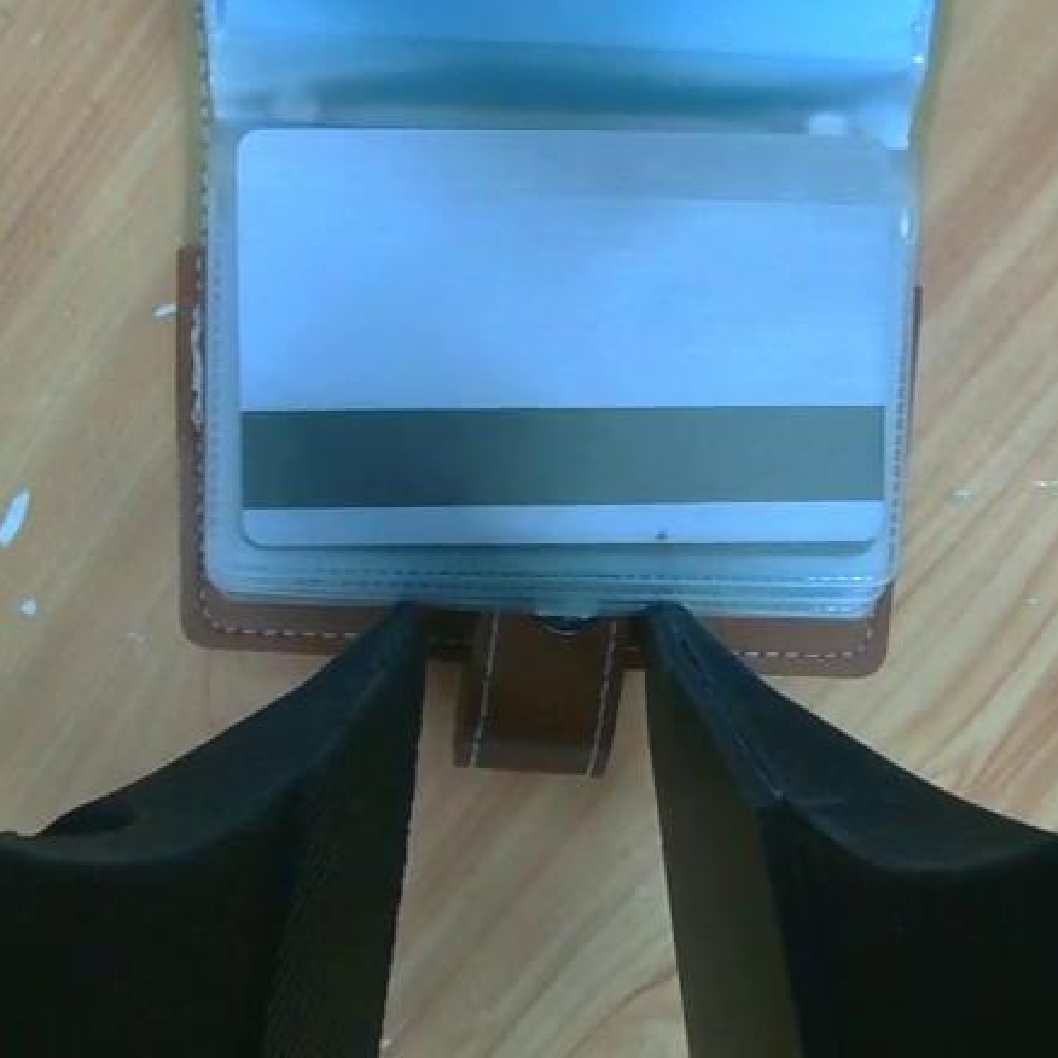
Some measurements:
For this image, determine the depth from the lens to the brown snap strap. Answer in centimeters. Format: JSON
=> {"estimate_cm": 14.6}
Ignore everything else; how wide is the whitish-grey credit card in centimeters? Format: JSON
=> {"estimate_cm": 5.3}
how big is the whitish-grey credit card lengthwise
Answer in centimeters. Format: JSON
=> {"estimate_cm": 8.8}
